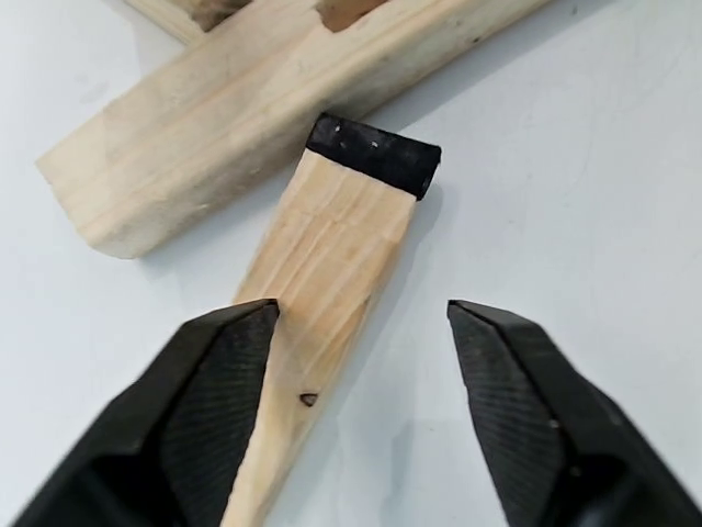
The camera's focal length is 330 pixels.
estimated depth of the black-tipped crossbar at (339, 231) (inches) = 3.8
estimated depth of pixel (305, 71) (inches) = 3.5
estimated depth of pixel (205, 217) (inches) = 4.5
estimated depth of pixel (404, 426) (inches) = 4.3
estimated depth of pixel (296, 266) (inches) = 3.9
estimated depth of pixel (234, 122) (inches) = 3.7
